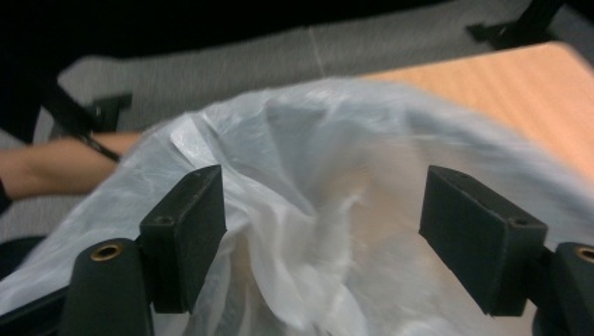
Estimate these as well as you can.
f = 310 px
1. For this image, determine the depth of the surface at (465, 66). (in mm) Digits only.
520
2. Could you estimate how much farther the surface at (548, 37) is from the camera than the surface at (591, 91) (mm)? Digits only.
890
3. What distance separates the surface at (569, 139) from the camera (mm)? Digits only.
428
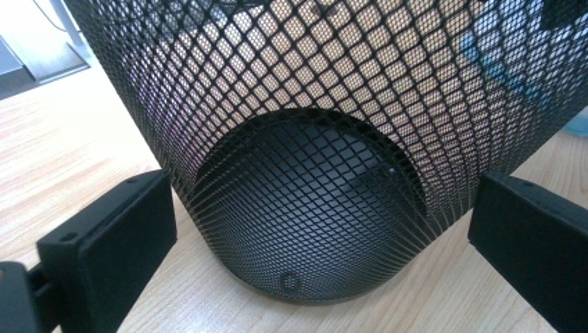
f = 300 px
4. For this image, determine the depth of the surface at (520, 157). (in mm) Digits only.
106
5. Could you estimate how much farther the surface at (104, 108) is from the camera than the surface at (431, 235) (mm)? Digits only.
178
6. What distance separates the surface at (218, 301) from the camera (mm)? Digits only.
208
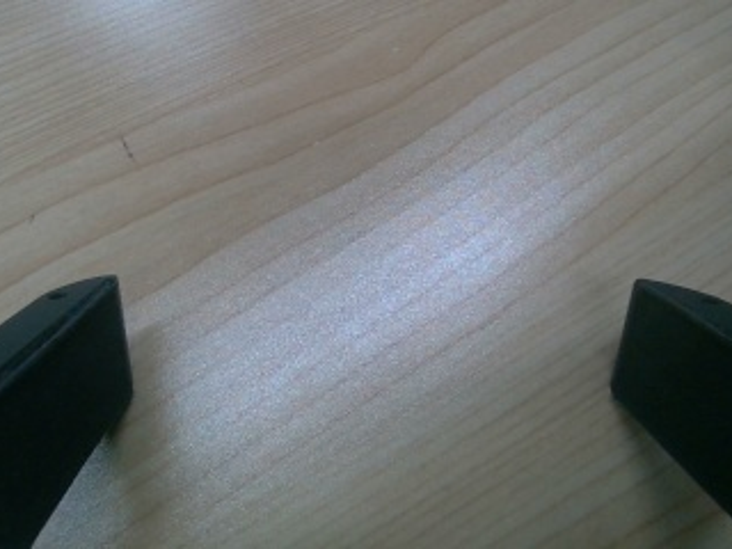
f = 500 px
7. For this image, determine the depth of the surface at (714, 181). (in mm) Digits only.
127
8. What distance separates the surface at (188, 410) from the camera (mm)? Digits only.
95
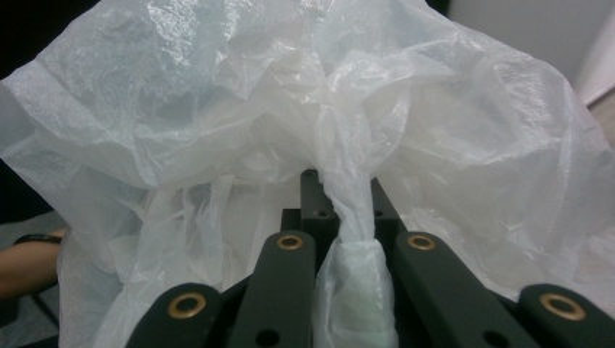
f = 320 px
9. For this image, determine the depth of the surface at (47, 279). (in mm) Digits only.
509
